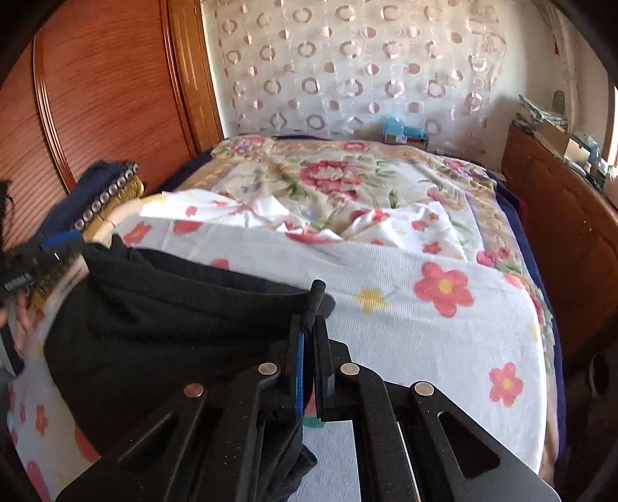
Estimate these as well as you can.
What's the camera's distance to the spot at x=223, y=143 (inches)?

47.2 inches

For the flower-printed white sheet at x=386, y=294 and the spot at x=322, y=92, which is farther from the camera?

the spot at x=322, y=92

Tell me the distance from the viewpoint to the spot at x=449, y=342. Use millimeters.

178 millimeters

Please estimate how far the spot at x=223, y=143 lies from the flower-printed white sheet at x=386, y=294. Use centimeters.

133.7 centimeters

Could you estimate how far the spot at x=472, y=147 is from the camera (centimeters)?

137.4 centimeters

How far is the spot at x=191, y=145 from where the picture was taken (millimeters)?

1102 millimeters

